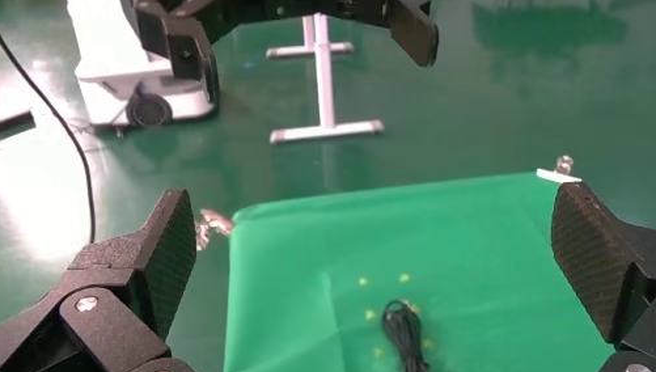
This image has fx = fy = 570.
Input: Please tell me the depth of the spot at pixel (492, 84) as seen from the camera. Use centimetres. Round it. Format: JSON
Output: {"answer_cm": 233}
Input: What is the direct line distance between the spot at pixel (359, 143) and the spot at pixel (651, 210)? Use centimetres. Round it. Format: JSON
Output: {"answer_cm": 94}
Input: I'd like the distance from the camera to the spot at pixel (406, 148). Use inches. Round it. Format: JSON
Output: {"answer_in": 78}
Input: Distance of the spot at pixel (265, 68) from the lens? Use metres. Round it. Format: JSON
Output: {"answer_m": 2.57}
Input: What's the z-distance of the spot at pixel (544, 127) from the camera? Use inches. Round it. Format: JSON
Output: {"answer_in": 81}
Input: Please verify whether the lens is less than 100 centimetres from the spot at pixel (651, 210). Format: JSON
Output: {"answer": false}
